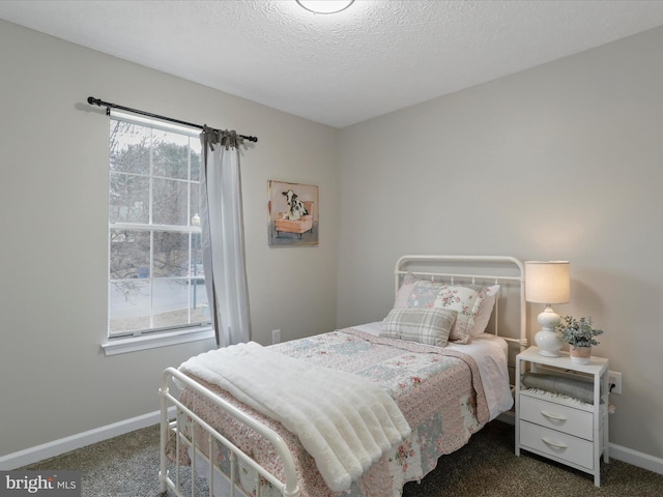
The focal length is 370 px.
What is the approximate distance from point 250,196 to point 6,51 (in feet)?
5.51

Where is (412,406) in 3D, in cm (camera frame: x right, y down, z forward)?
(36, 70, 165)

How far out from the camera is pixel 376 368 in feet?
6.19

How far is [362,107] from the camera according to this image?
3279mm

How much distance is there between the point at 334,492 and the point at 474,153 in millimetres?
2497

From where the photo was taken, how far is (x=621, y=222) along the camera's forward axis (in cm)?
221

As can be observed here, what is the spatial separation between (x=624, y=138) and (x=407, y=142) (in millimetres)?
1539

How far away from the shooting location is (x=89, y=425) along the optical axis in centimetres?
233

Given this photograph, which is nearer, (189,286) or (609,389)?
(609,389)

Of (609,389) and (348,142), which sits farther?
(348,142)

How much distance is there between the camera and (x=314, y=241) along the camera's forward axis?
3635mm

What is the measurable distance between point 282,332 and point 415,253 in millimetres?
1393

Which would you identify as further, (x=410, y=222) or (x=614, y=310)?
(x=410, y=222)

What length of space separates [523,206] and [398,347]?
1341mm

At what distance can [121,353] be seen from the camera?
97.3 inches

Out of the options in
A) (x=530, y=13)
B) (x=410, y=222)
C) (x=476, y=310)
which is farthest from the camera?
(x=410, y=222)

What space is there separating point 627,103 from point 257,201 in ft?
8.60

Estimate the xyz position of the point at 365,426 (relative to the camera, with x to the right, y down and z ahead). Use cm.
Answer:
(12, 65, 136)

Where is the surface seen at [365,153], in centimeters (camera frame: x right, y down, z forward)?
(33, -93, 362)

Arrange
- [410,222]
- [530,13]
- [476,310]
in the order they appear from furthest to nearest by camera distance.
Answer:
[410,222]
[476,310]
[530,13]

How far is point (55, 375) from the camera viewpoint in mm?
2219

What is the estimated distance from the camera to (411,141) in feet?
10.6

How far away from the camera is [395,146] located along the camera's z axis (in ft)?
11.1
